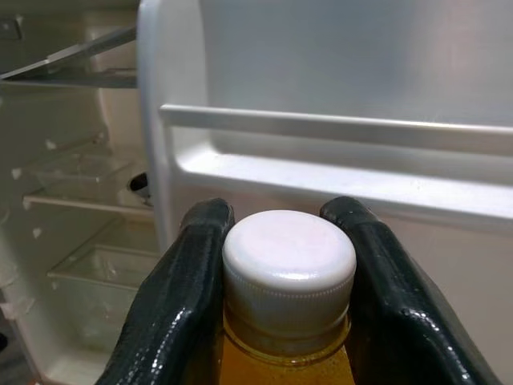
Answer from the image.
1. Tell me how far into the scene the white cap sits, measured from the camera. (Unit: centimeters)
The white cap lies at roughly 7 centimeters from the camera.
